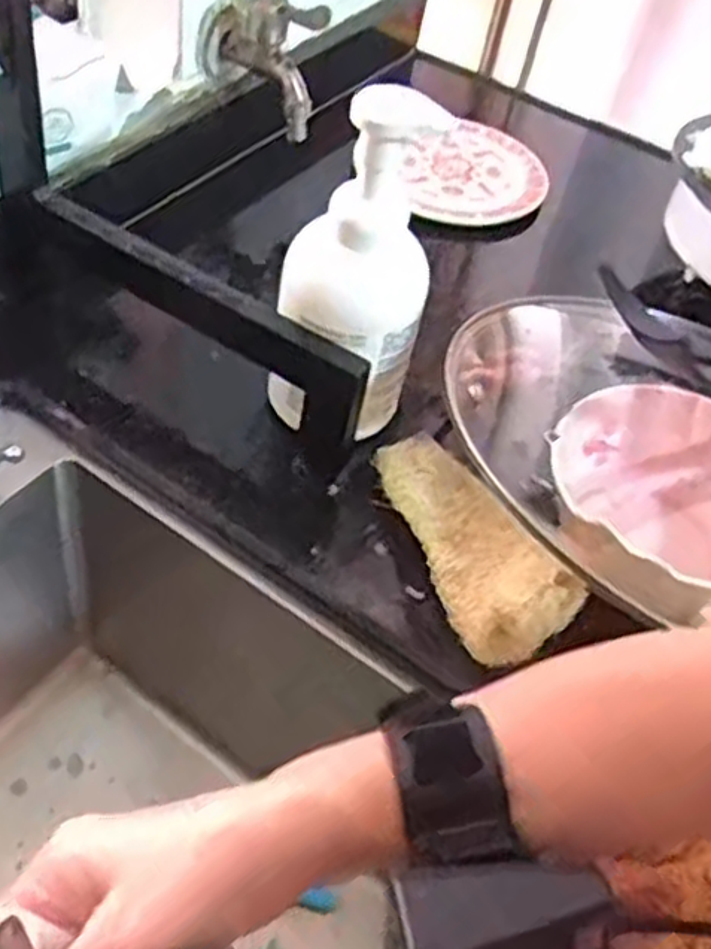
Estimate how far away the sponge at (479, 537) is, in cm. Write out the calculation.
Opposite edges: (376, 452), (558, 633)
Real span ≈ 14.2 cm
Span in the image = √((558 - 376)² + (633 - 452)²) = 257 px
Focal length ≈ 940 px
Distance = focal length × real span / span in the image = 940 × 14.2 / 257 = 51.9 cm
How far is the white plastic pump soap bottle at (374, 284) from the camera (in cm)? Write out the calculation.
Opposite edges: (417, 89), (356, 440)
Real span ≈ 19.5 cm
Span in the image = √((417 - 356)² + (440 - 89)²) = 356 px
Distance = focal length × real span / span in the image = 940 × 19.5 / 356 = 51.5 cm
